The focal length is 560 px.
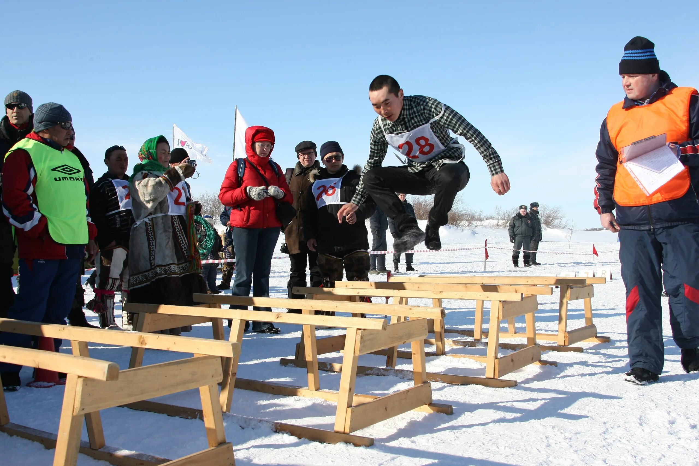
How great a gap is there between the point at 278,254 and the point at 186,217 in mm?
17688

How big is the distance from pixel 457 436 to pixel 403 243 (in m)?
2.01

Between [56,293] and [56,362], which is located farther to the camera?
[56,293]

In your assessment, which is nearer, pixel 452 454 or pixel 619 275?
pixel 452 454

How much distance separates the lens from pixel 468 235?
33.5 meters

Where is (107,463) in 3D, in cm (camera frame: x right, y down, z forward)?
(-100, 95, 230)

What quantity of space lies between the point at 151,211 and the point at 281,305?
192 centimetres

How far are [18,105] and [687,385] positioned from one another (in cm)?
501

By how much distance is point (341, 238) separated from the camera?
5961mm

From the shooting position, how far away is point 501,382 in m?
3.51

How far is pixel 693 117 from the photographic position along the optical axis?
11.8 feet

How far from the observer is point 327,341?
425cm

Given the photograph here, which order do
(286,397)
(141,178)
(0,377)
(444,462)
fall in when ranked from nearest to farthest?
(444,462) → (0,377) → (286,397) → (141,178)

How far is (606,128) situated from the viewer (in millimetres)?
3986

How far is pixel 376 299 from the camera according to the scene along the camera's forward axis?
347 inches

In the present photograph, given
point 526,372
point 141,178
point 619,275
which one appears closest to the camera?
point 526,372

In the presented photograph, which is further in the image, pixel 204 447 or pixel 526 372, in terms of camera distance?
pixel 526 372

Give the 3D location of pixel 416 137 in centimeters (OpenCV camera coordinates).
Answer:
(50, -71, 417)

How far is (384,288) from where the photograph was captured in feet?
15.2

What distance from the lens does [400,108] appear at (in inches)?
162

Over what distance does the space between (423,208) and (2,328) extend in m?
41.4

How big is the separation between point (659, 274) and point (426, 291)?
1605 millimetres

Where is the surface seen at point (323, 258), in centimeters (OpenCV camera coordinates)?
(-29, 29, 614)
